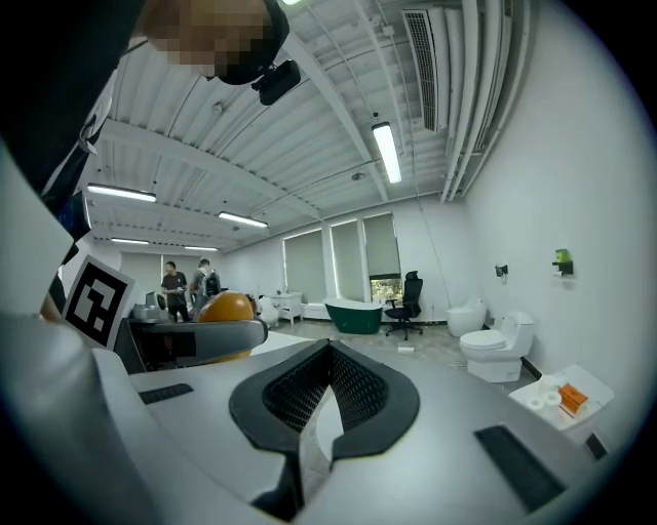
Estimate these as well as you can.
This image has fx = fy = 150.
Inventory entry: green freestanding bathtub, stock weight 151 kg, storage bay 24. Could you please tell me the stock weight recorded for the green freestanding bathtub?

The recorded stock weight is 151 kg.

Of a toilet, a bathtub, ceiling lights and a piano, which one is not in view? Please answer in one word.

Piano

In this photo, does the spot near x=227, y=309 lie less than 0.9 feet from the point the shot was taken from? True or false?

true

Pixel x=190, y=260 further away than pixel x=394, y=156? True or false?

true

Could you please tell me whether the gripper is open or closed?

It is open.

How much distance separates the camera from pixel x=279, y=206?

10.7 feet

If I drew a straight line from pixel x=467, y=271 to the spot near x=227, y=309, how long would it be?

11.4 feet

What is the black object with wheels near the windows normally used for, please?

Sitting at a desk

